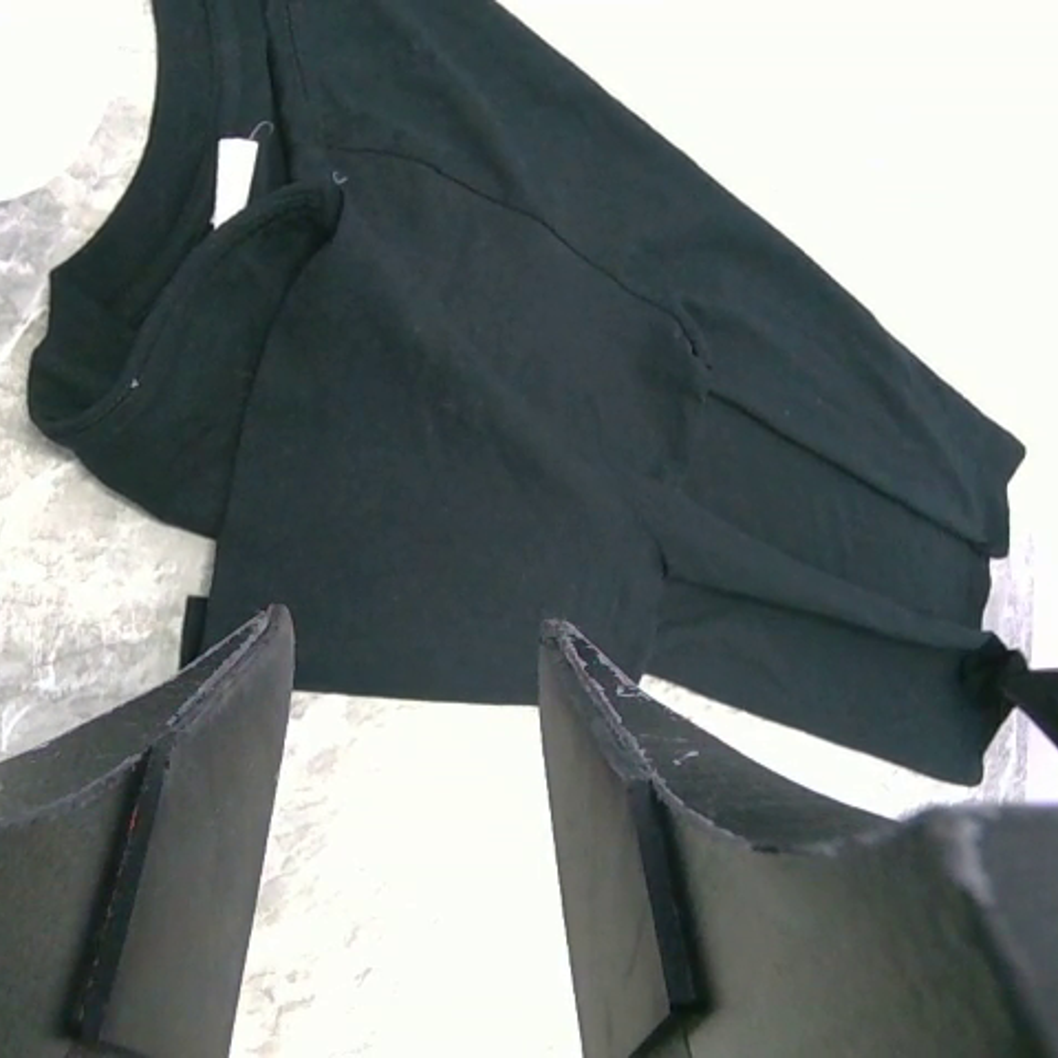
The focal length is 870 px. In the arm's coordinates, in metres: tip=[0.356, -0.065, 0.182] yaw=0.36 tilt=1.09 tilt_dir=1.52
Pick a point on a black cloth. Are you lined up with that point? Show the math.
Black cloth: at (492, 375)
Going straight down, the gripper lands at: (117, 612)
Error right in the image ≈ 0.134 m
Error up in the image ≈ 0.095 m
Image right, in the arm's axes = (cos(yaw), sin(yaw)) = (cos(0.36), sin(0.36)) = (0.936, 0.352)
Image up, in the arm's axes = (-sin(yaw), cos(yaw)) = (-0.352, 0.936)
Move = error right · image right + error up · image up = 0.134 · (0.936, 0.352) + 0.095 · (-0.352, 0.936) = (0.092, 0.136) m
Target = tip + move = (0.356, -0.065) + (0.092, 0.136) = (0.448, 0.071) m
Length of the move = √(0.092² + 0.136²) = 0.164 m
Lined up (within 0.02 m)? 0.164 ≥ 0.02, so no
